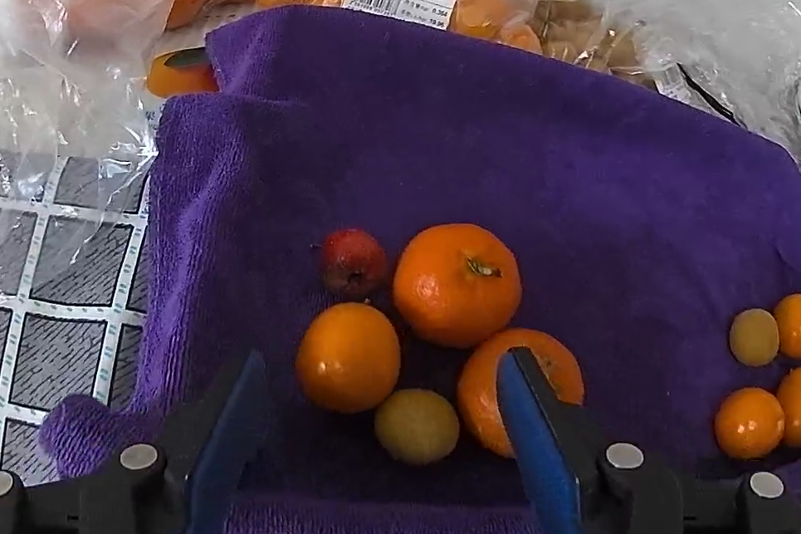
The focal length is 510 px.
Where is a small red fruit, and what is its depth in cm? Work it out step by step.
Pixel: (354, 263)
Endpoints: (320, 261), (388, 261)
Size in pixels = 388 − 320 = 68 px
Real size ≈ 2.3 cm
Distance = focal length × real size ÷ size in pixels = 510 × 2.3 ÷ 68 = 17.2 cm
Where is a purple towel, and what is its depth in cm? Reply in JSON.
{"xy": [556, 166], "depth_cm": 24.3}
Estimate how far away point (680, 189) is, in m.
0.257
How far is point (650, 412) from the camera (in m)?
0.178
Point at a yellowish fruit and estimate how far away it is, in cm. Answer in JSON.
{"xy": [417, 425], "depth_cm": 14.1}
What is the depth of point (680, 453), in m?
0.169
